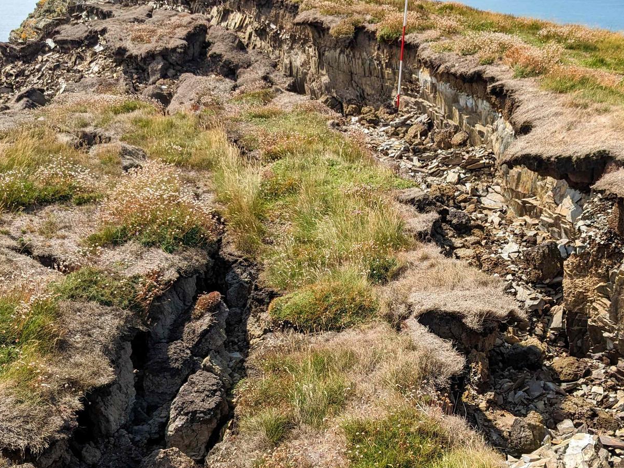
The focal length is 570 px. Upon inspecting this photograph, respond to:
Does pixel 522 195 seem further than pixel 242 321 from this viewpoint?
Yes

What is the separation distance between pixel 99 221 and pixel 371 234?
543cm

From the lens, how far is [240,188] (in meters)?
13.2

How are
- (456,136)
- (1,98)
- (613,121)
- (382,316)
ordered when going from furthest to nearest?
(1,98) > (456,136) > (613,121) > (382,316)

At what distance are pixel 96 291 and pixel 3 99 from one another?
23.3 m

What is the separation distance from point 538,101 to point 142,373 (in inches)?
439

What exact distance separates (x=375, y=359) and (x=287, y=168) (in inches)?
305

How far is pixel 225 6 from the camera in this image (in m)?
34.3

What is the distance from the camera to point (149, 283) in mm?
9650

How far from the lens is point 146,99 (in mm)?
23359

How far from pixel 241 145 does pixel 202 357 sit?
9.21m

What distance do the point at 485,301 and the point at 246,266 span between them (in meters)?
4.57

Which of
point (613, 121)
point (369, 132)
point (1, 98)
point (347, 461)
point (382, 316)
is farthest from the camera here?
point (1, 98)

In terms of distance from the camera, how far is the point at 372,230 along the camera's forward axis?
11.0 meters

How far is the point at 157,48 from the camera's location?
2884 centimetres

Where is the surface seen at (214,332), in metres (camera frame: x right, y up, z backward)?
(-1.59, -1.63, -9.49)

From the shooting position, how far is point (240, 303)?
10596 mm

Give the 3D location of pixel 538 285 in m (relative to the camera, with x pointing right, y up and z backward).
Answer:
(4.73, -1.07, -11.62)

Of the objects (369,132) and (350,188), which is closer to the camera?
(350,188)

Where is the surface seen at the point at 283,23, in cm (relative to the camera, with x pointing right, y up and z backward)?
(-132, 1006, -2848)

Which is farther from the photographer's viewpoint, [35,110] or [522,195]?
[35,110]

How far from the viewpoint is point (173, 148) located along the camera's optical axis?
16.3 m

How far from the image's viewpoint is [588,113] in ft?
42.5
